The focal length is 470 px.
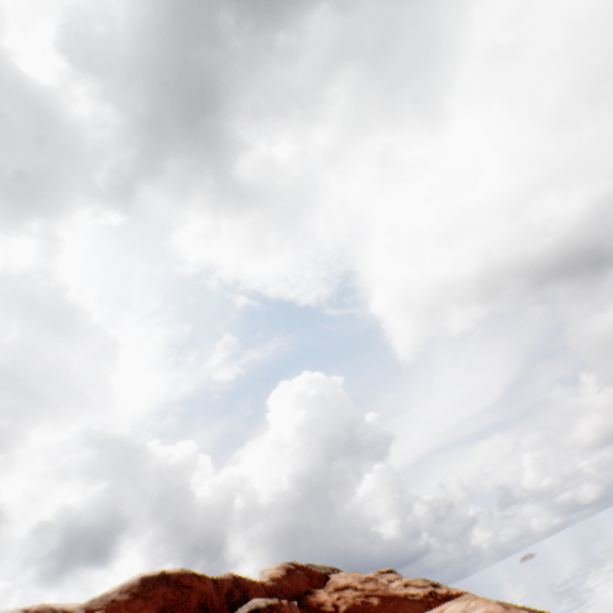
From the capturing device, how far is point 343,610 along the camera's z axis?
1168 inches

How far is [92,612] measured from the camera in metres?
22.3

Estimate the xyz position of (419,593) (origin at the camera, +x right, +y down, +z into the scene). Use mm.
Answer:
(8602, 22340, 34045)

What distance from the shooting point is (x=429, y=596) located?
3380 centimetres

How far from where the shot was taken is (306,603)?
29.9 meters

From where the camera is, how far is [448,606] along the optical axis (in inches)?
990

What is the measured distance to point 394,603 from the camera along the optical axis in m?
32.3

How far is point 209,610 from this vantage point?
24.4m

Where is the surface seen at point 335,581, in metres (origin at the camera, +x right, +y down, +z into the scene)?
(2.30, 21.37, 34.14)

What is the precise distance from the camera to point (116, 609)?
22308 millimetres

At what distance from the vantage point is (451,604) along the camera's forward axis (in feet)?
82.5
